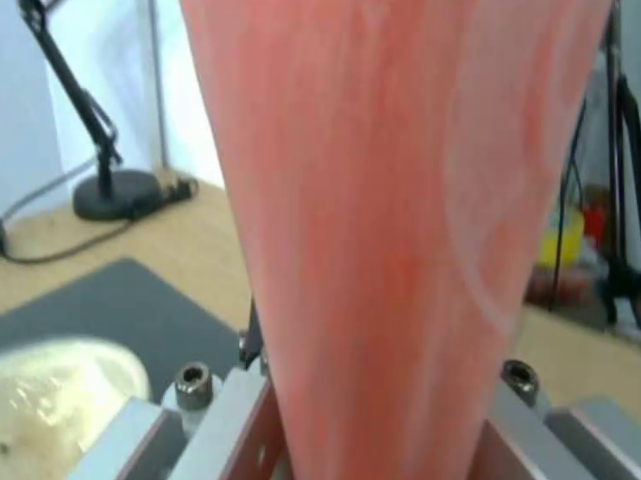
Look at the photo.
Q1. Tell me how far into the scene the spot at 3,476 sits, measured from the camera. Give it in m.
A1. 0.268 metres

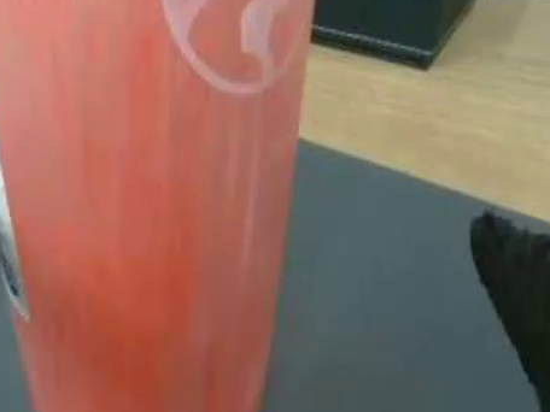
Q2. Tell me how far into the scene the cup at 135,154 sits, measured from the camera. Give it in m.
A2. 0.087 metres

